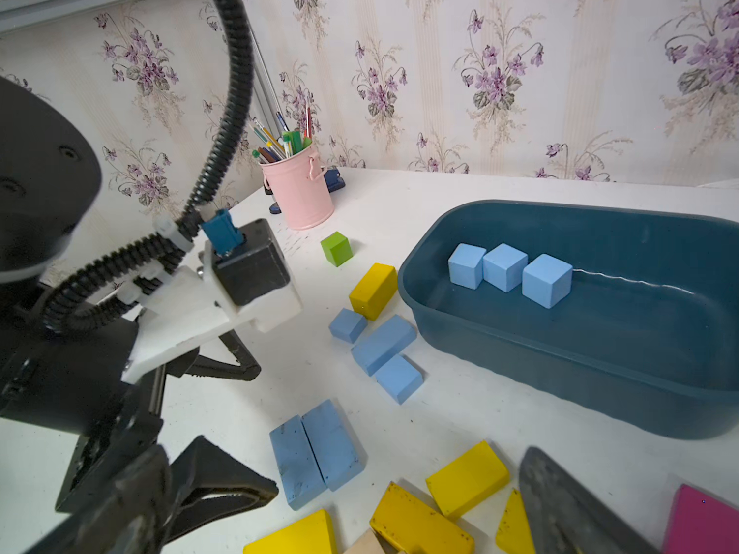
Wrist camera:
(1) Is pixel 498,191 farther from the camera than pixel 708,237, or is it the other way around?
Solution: pixel 498,191
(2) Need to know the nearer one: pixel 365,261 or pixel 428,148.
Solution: pixel 365,261
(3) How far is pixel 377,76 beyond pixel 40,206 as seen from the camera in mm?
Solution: around 513mm
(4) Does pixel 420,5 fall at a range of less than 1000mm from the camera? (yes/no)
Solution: yes
